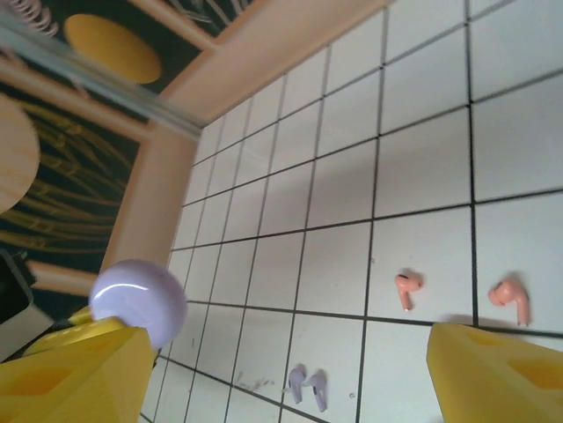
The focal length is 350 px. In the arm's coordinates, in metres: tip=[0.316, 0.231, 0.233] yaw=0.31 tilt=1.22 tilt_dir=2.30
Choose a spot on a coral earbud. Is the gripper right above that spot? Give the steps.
Coral earbud: pixel (508, 291)
Spot straight below the gripper: (548, 393)
Gap right in the picture ≈ 0.004 m
Gap up in the picture ≈ 0.061 m
Picture right, in the arm's axes = (cos(yaw), sin(yaw)) = (cos(0.31), sin(0.31)) = (0.952, 0.305)
Picture up, in the arm's axes = (-sin(yaw), cos(yaw)) = (-0.305, 0.952)
Move = gap right × picture right + gap up × picture up = 0.004 × (0.952, 0.305) + 0.061 × (-0.305, 0.952) = (-0.015, 0.059) m
Goal = tip + move = (0.316, 0.231) + (-0.015, 0.059) = (0.301, 0.290) m
Length of the move = √((-0.015)² + 0.059²) = 0.061 m
Lined up (within 0.02 m)? 0.061 ≥ 0.02, so no
